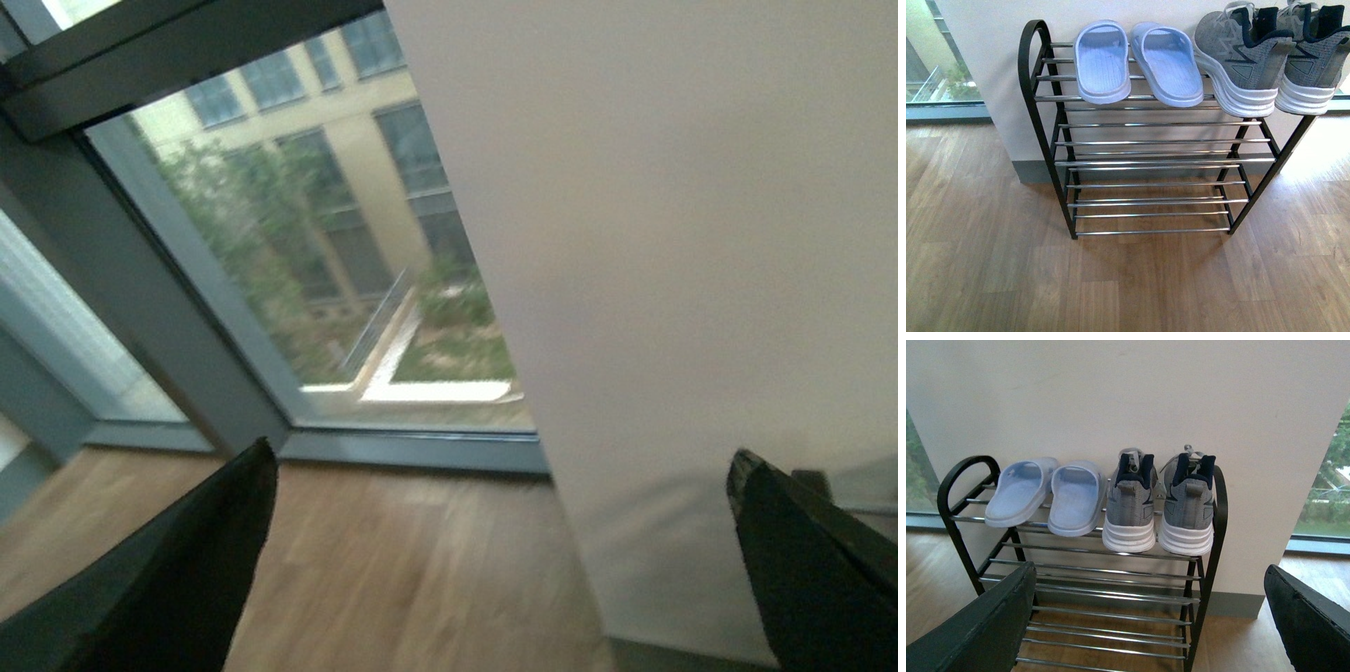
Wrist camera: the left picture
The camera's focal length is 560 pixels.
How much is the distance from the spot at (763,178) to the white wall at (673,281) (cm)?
8.2

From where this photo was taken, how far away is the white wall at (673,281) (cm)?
36.7

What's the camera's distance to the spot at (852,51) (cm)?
26.6

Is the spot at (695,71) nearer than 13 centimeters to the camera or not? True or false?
false

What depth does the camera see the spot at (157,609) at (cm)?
6.9

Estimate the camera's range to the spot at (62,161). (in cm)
89.5

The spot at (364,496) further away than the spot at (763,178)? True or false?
true

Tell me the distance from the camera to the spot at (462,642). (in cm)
90.2

